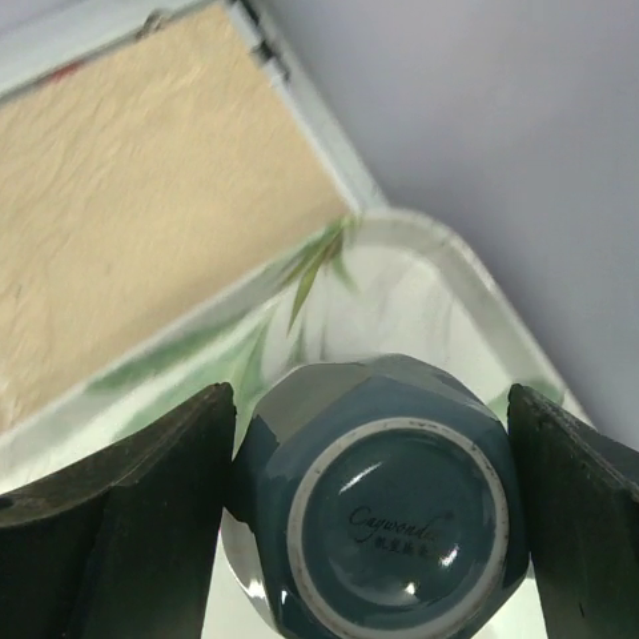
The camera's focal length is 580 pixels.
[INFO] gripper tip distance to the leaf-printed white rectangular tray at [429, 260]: 10.7cm
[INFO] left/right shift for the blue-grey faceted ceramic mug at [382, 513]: 0.3cm to the right
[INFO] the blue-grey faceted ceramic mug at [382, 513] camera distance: 10.1cm
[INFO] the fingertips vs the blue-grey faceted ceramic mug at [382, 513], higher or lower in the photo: higher
